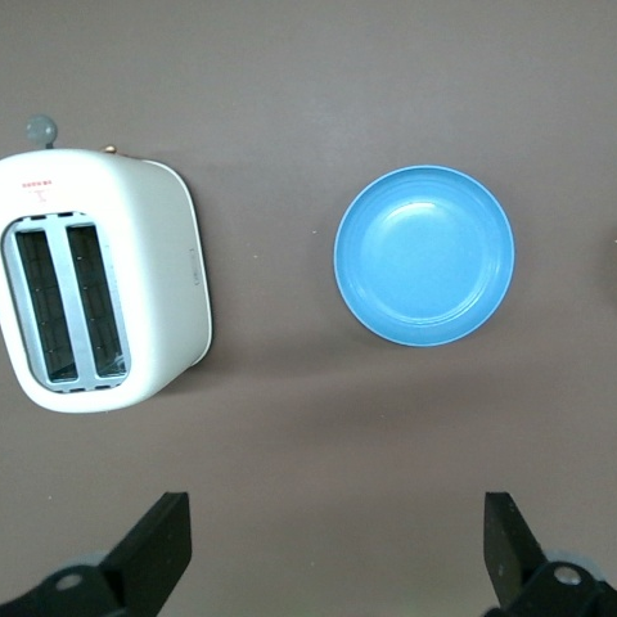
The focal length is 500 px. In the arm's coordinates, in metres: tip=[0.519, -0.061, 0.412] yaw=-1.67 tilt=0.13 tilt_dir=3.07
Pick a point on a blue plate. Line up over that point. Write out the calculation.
Blue plate: at (424, 243)
Going straight down, the gripper lands at: (359, 290)
Error right in the picture: about 0.074 m
Error up in the picture: about 0.050 m
Picture right, in the arm's axes = (cos(yaw), sin(yaw)) = (cos(-1.67), sin(-1.67)) = (-0.099, -0.995)
Picture up, in the arm's axes = (-sin(yaw), cos(yaw)) = (0.995, -0.099)
Move = error right * picture right + error up * picture up = 0.074 * (-0.099, -0.995) + 0.050 * (0.995, -0.099) = (0.042, -0.079) m
Goal = tip + move = (0.519, -0.061) + (0.042, -0.079) = (0.561, -0.140) m
Distance to move = sqrt(0.042^2 + (-0.079)^2) = 0.089 m
Lined up already (within 0.02 m)? 0.089 >= 0.02, so no
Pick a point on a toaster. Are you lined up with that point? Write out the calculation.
Toaster: at (90, 243)
Going straight down, the gripper lands at: (359, 290)
Error right in the picture: about -0.226 m
Error up in the picture: about 0.068 m
Picture right, in the arm's axes = (cos(yaw), sin(yaw)) = (cos(-1.67), sin(-1.67)) = (-0.099, -0.995)
Picture up, in the arm's axes = (-sin(yaw), cos(yaw)) = (0.995, -0.099)
Move = error right * picture right + error up * picture up = -0.226 * (-0.099, -0.995) + 0.068 * (0.995, -0.099) = (0.090, 0.218) m
Goal = tip + move = (0.519, -0.061) + (0.090, 0.218) = (0.609, 0.157) m
Distance to move = sqrt(0.090^2 + 0.218^2) = 0.236 m
Lined up (within 0.02 m)? 0.236 >= 0.02, so no
